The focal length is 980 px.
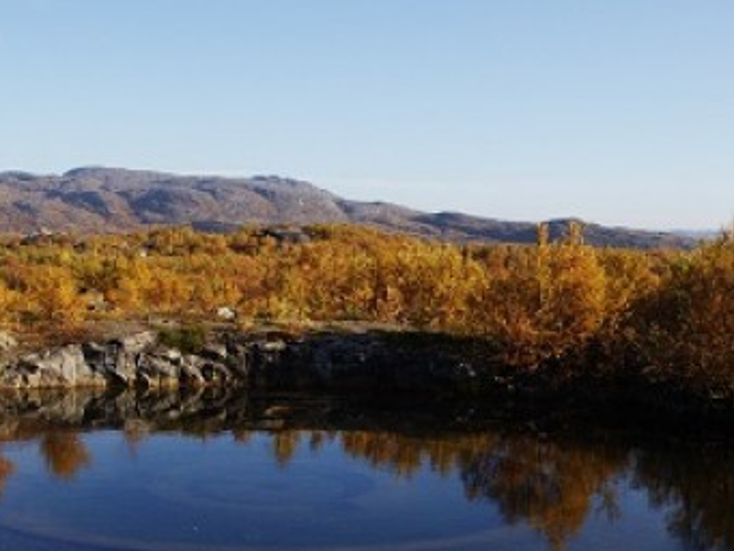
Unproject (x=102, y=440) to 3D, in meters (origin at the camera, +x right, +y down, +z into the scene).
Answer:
(-10.43, 6.49, 37.63)

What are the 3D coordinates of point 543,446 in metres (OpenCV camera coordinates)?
(6.77, 6.63, 38.37)

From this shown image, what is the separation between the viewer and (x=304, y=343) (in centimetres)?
5379

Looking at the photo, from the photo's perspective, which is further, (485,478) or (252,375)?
(252,375)

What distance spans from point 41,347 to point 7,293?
26.0 feet

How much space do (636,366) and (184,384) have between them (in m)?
22.9

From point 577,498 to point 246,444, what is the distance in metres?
13.3

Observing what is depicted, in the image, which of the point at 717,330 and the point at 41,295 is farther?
the point at 41,295

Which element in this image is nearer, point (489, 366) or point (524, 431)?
point (524, 431)

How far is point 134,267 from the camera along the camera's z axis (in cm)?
6713

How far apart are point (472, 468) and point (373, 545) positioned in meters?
9.86

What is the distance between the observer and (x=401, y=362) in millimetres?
52992

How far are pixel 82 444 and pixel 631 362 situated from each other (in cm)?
2687

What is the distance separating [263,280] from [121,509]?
43.8 m

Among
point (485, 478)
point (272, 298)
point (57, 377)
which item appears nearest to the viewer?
point (485, 478)

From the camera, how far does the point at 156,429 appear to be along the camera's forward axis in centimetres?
4052

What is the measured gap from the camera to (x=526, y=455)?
3674cm

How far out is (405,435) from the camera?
4039cm

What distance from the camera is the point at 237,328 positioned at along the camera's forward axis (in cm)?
5599

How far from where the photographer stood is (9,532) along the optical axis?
25.0 m

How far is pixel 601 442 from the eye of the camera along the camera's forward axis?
3952 centimetres

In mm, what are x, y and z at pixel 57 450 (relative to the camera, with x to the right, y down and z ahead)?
(-11498, 6512, 35267)

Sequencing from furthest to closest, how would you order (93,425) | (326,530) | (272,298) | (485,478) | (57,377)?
(272,298), (57,377), (93,425), (485,478), (326,530)
